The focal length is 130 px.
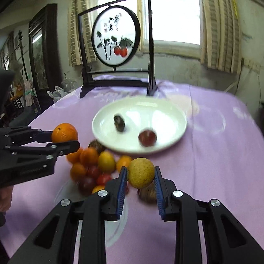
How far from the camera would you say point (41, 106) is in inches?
62.56

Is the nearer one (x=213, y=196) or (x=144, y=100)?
(x=213, y=196)

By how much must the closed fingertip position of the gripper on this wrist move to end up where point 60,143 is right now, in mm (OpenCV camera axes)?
(-102, -30, 15)

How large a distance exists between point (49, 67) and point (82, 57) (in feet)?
3.59

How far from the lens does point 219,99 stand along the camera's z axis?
16.97 inches

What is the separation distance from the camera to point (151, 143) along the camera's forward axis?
0.851 ft

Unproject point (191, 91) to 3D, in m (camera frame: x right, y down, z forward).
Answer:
(0.259, -0.183, 0.489)

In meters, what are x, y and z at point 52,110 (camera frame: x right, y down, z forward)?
(-0.368, -0.103, 0.490)

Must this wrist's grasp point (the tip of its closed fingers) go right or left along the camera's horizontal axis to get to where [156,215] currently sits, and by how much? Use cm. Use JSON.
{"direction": "right", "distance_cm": 2.9}

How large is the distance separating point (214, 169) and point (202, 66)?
0.98m

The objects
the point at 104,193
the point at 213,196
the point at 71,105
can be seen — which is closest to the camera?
the point at 104,193

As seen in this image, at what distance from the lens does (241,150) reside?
233 millimetres

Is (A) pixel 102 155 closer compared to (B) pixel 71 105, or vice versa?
(A) pixel 102 155

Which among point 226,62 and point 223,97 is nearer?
point 223,97

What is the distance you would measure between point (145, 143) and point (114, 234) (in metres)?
0.19

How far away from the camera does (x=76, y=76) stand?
1344 millimetres

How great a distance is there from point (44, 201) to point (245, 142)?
53.8cm

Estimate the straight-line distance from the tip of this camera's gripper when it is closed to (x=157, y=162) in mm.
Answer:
139

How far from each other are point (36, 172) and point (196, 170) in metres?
0.27

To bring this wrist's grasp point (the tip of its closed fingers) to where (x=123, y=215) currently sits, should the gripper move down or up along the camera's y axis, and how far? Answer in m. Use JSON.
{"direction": "down", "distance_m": 0.096}

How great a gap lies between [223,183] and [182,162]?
0.10m

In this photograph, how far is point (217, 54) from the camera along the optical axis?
574mm

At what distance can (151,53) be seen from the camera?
41.1 centimetres

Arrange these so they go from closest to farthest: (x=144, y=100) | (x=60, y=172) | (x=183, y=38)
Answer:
(x=60, y=172), (x=144, y=100), (x=183, y=38)

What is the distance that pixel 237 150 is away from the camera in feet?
0.78

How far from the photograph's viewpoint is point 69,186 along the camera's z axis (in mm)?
223

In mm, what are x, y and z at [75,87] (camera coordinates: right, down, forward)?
(-727, -579, 1419)
